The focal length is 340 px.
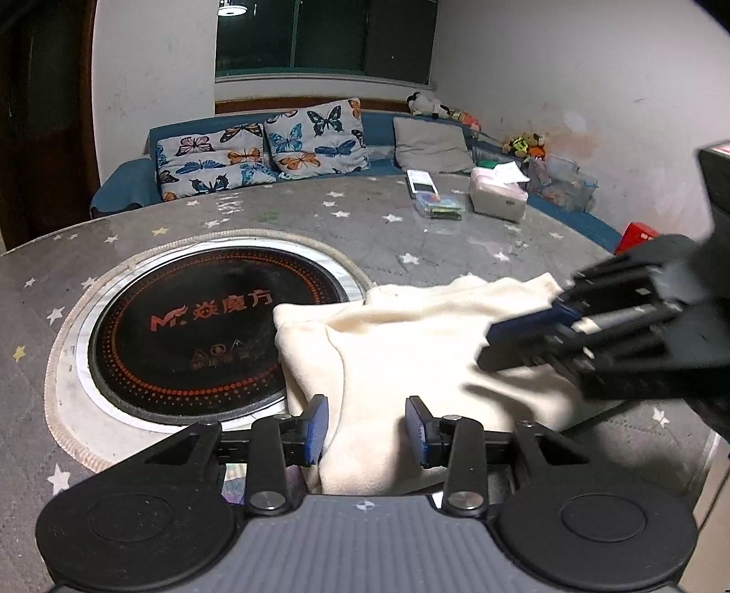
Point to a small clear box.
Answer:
(438, 208)

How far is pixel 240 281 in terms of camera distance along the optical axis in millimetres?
309

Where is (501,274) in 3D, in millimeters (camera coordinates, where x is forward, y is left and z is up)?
(354, -149, 51)

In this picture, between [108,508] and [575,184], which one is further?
[575,184]

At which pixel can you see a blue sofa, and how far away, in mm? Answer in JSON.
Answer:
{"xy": [128, 192], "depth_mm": 1016}

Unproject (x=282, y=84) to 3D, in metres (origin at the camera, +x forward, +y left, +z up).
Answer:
(2.025, 0.629, 1.762)

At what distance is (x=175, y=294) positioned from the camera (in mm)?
285

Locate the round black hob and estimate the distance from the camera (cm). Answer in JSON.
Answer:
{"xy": [205, 319], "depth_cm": 26.1}

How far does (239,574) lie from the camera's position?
39 mm

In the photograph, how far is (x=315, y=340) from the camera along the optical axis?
20.4cm

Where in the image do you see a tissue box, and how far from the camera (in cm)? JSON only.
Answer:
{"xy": [497, 201], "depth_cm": 49.4}

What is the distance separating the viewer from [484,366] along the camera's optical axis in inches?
7.01

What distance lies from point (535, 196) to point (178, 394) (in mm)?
2204

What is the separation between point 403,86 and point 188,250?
3002 mm

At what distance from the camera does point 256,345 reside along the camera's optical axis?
0.800 ft

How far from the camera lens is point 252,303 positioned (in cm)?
28.4

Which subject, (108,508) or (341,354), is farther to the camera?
(341,354)

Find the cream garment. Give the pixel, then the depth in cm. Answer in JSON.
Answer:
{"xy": [411, 347], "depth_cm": 21.1}

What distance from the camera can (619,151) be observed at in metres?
1.471

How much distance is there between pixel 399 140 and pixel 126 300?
2.223m

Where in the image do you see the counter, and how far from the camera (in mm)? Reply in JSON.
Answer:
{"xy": [411, 233], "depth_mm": 419}

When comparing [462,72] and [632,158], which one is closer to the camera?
[632,158]

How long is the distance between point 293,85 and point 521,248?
2.466 meters
